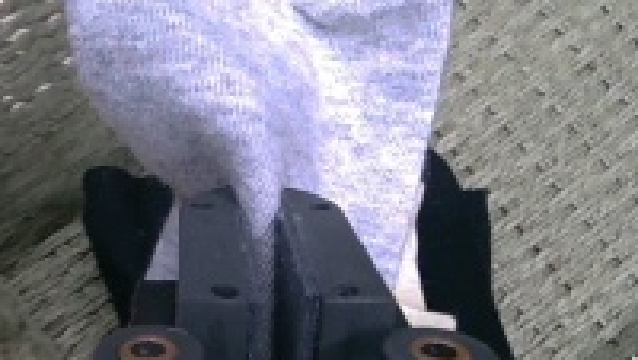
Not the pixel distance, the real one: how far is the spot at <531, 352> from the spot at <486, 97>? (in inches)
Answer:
approximately 4.3 inches
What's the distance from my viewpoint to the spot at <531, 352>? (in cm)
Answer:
approximately 28.7 centimetres
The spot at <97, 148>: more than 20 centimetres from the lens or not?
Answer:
yes
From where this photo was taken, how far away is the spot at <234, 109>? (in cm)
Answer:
approximately 11.5 centimetres
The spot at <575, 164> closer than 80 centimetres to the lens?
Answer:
yes
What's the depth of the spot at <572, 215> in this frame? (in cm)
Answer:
approximately 30.9 centimetres
